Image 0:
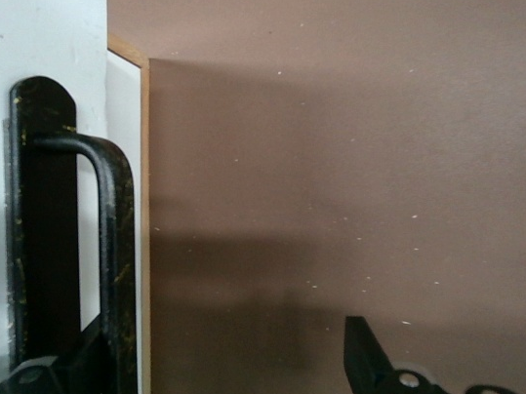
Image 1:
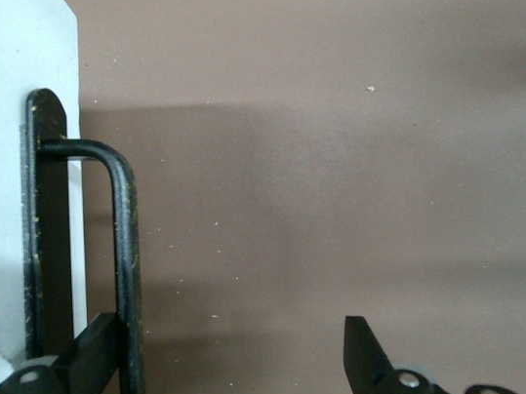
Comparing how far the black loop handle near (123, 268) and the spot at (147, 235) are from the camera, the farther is the spot at (147, 235).
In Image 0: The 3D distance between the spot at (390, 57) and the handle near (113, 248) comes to 21.5 cm.
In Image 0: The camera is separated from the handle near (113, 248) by 12.7 cm.
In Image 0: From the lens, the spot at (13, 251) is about 13.6 cm away.
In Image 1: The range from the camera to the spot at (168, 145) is 29.5 cm.
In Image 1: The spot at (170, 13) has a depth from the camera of 30.1 cm.
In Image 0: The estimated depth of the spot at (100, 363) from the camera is 12.9 cm.
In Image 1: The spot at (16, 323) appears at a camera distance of 13.0 cm.
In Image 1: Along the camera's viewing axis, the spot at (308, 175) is 29.7 cm out.
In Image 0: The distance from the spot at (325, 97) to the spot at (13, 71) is 18.5 cm.
